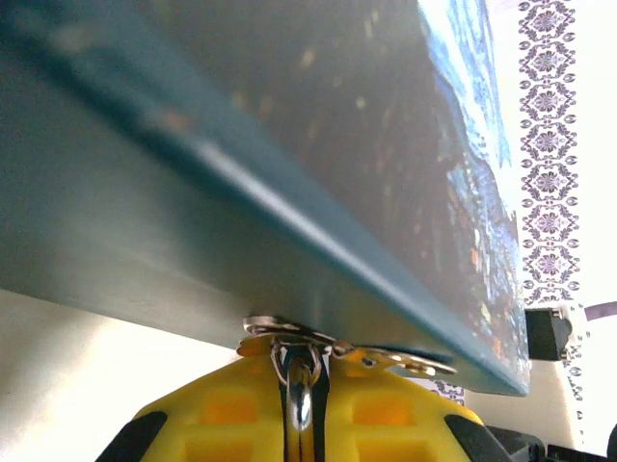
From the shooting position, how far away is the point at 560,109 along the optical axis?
542mm

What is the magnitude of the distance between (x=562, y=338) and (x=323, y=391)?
0.496ft

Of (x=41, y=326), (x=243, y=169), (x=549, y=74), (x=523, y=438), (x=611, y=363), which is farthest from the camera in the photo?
(x=549, y=74)

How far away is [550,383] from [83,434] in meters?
0.182

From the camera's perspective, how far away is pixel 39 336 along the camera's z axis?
0.288ft

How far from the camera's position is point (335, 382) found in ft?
0.244

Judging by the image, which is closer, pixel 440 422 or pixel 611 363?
pixel 440 422

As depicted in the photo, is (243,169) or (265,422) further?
(265,422)

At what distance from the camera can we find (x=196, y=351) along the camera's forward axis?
13.9cm

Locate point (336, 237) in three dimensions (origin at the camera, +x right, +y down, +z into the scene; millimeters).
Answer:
(4, 0, 43)

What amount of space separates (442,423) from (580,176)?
0.608 metres

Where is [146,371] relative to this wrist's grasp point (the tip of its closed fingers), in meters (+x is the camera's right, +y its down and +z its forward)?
(-0.049, 0.008, 0.024)

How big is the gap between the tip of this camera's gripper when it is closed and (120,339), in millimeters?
55

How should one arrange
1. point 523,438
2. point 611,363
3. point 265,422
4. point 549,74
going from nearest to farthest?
point 265,422 → point 523,438 → point 611,363 → point 549,74

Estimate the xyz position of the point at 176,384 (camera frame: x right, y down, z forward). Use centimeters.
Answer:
(-4.3, 5.2, 13.0)

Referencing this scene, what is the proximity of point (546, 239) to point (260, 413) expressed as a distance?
0.601 metres

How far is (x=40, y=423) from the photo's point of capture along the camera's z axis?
0.088m

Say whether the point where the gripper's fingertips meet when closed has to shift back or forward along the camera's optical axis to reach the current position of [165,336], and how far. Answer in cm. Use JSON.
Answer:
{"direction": "forward", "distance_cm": 3.2}

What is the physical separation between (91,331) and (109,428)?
0.095 ft

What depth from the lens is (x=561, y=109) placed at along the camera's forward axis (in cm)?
54.1

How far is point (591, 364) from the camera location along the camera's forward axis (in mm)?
511

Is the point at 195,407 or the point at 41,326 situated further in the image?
the point at 41,326

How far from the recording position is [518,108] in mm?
564

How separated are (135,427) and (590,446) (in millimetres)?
659

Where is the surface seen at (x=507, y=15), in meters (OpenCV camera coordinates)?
(0.314, -0.334, 0.573)

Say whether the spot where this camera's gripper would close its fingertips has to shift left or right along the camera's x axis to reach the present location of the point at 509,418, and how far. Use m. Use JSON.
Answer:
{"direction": "right", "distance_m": 0.095}

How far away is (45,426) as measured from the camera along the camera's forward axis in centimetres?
8.9
